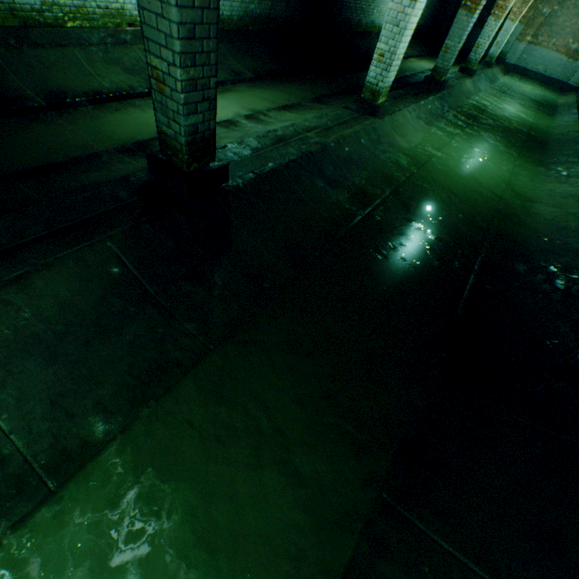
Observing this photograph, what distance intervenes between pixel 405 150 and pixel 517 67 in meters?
20.1

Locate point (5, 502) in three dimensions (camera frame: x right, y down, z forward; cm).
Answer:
(-160, 120, 163)

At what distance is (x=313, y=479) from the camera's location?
83.2 inches

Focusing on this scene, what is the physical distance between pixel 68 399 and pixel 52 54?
647 cm

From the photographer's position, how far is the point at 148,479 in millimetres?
1931

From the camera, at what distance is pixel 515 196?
588cm

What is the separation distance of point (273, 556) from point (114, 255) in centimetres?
255

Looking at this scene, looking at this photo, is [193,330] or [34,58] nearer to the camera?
[193,330]

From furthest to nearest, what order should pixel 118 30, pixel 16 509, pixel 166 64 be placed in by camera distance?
pixel 118 30 → pixel 166 64 → pixel 16 509

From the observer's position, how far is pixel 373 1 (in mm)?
12359

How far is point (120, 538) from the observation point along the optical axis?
1.72 m

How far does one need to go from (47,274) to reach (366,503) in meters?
2.94

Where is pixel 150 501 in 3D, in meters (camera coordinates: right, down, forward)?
(-0.89, 1.36, 1.86)

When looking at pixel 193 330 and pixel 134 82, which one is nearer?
pixel 193 330

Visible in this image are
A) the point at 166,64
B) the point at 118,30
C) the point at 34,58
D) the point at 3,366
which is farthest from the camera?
the point at 118,30

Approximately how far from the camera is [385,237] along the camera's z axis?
428cm

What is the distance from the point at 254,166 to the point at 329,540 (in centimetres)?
392

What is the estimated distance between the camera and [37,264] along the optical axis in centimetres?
226

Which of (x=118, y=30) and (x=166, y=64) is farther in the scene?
(x=118, y=30)

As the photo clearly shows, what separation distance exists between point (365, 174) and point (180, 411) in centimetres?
467

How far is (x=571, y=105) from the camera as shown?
13.3 m

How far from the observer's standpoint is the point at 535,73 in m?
17.9

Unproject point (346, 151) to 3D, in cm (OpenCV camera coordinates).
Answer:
(100, -244, 512)
